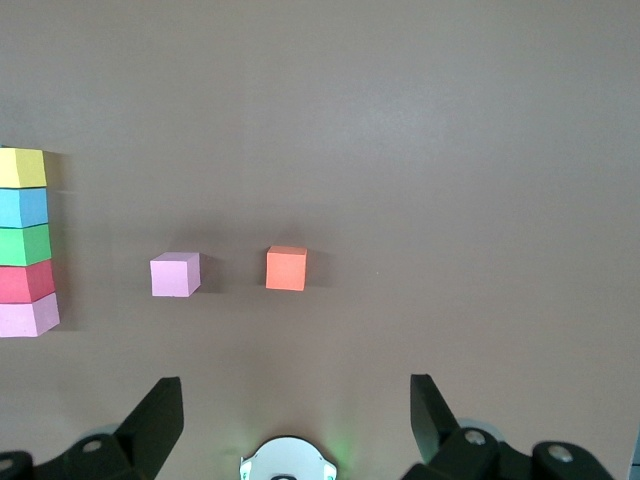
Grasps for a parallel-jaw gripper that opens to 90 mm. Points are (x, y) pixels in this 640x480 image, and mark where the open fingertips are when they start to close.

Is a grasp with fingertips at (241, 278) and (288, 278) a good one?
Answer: No

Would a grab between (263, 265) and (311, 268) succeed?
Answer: Yes

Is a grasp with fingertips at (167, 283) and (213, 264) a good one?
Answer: No

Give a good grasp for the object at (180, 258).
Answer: [[174, 298], [175, 247]]

